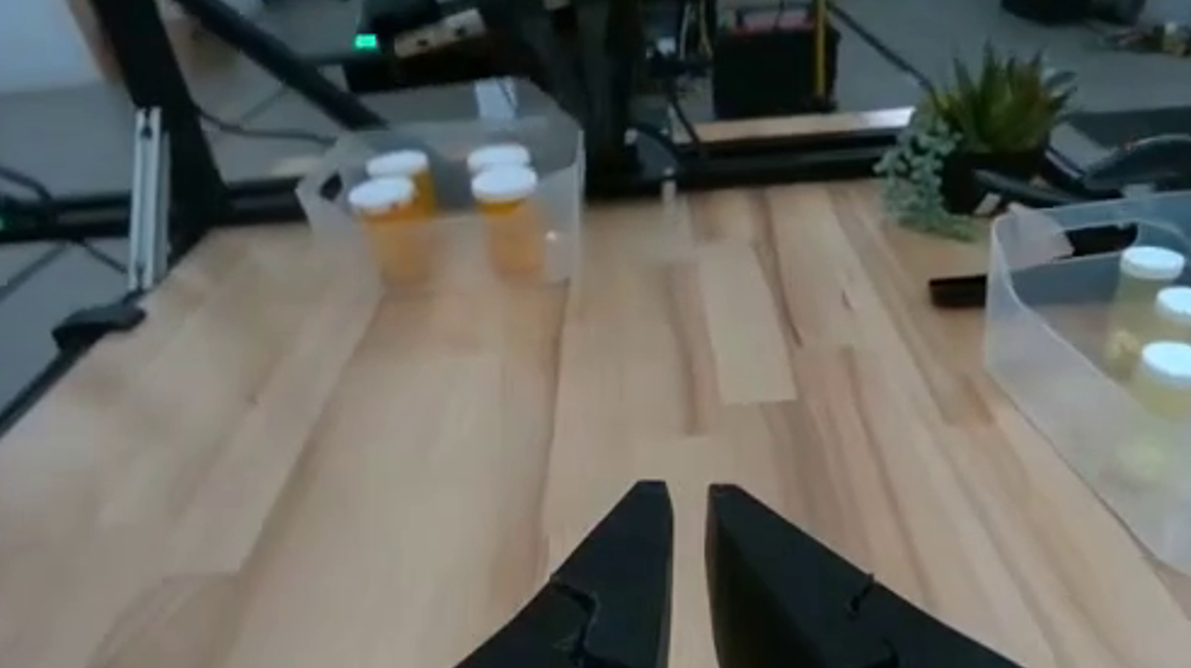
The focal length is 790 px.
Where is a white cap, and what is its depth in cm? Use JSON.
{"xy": [1184, 303], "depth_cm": 36.0}
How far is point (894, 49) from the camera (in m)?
4.32
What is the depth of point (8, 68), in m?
3.99
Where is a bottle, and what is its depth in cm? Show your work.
Pixel: (381, 199)
Opposite edges: (376, 180), (413, 285)
Size in pixels = sqrt((413 - 376)^2 + (285 - 180)^2) = 111 px
Real size: about 7.7 cm
Depth = focal length * real size / size in pixels = 790 * 7.7 / 111 = 54.8 cm
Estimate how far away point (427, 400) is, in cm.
45.8
